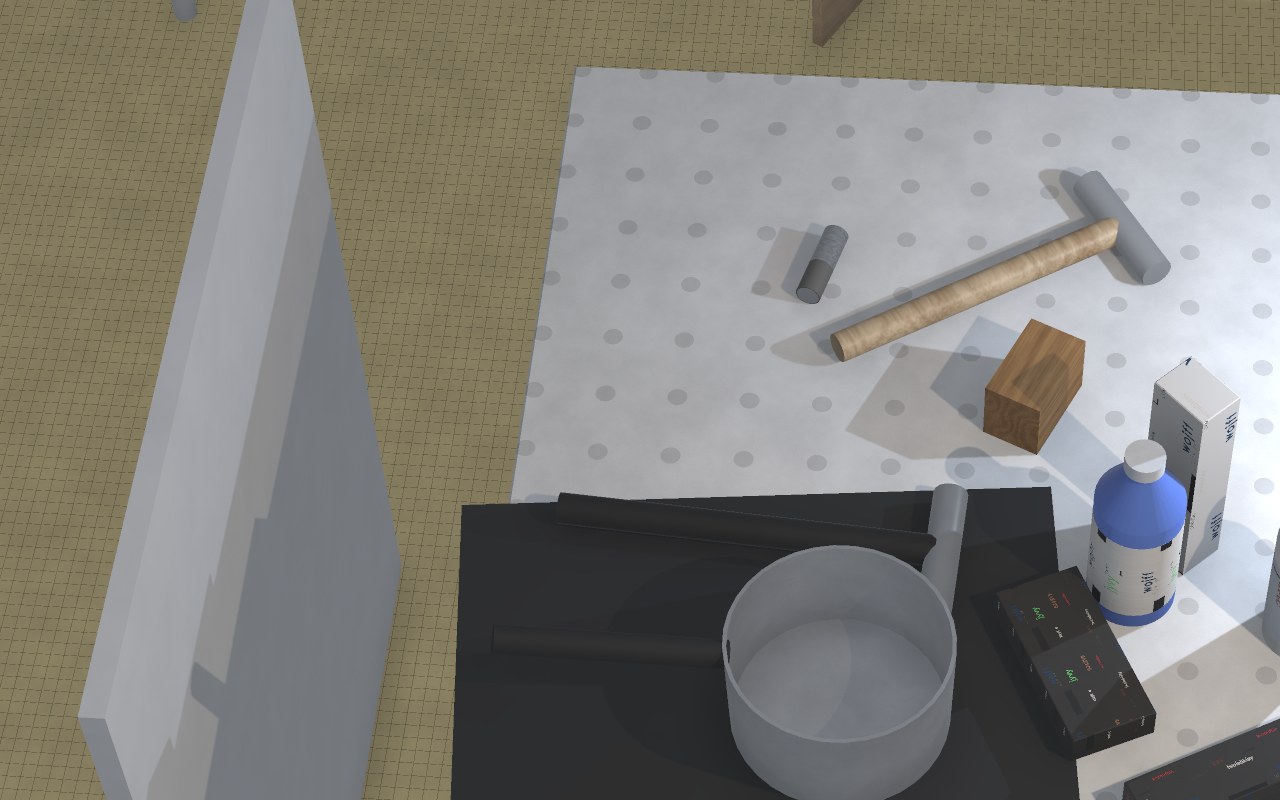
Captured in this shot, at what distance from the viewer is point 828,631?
100.36 inches

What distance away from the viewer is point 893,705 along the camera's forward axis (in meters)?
2.507

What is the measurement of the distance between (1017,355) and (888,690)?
29.9cm

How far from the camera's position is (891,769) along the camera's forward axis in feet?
7.978

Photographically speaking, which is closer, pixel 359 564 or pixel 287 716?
pixel 287 716

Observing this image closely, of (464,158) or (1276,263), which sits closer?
(1276,263)

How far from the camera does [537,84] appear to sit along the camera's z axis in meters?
4.006

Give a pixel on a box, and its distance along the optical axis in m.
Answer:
(1074,663), 2.492 m

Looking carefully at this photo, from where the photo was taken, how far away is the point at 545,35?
405.3 centimetres

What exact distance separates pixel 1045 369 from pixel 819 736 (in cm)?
35.3

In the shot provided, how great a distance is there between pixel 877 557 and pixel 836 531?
100 millimetres

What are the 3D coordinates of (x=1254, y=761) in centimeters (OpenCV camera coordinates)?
(44.3, 26.1, 242.6)

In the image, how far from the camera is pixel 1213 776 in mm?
2420

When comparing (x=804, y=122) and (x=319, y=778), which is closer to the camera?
(x=804, y=122)

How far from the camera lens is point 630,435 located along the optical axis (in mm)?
2677

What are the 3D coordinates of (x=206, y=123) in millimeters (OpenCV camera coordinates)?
(-515, -329, 3996)

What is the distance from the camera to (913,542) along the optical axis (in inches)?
101.12

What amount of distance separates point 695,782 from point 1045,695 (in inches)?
10.50
